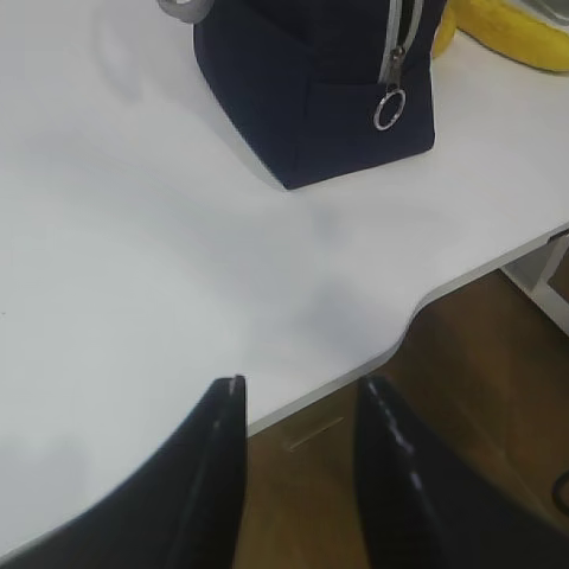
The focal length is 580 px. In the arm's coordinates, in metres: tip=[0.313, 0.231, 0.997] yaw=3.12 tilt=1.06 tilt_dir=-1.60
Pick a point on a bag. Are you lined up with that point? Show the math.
Bag: pixel (320, 82)
Spot straight below the gripper: below the image
Error right in the image ~ 0.017 m
Error up in the image ~ 0.289 m
Image right, in the arm's axes = (cos(yaw), sin(yaw)) = (cos(3.12), sin(3.12)) = (-1.000, 0.022)
Image up, in the arm's axes = (-sin(yaw), cos(yaw)) = (-0.022, -1.000)
Move = error right * image right + error up * image up = 0.017 * (-1.000, 0.022) + 0.289 * (-0.022, -1.000) = (-0.023, -0.289) m
Goal = tip + move = (0.313, 0.231) + (-0.023, -0.289) = (0.290, -0.058) m
Length of the move = sqrt((-0.023)**2 + (-0.289)**2) = 0.290 m
Lined up (within 0.02 m)? 0.290 >= 0.02, so no
